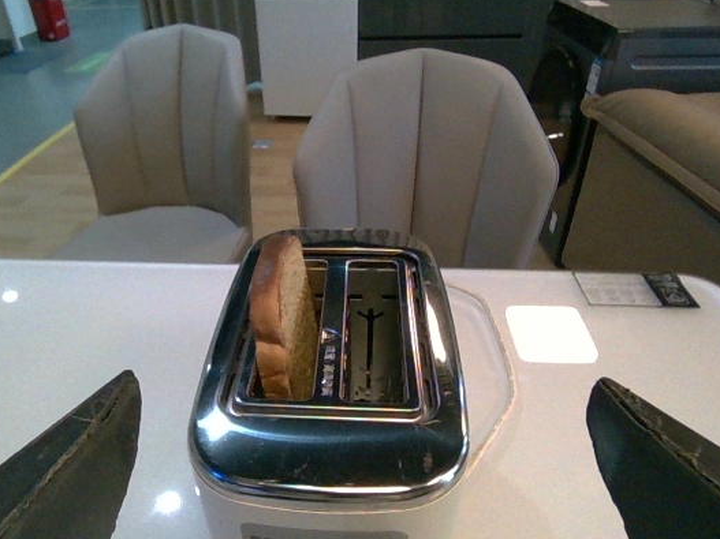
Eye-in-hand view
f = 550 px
- the silver toaster at <332, 465> alignment move from the gripper's centerline (inches; count right and down as positive): (+0, +6)
- the silver toaster at <332, 465> depth (from camera) (inches): 10
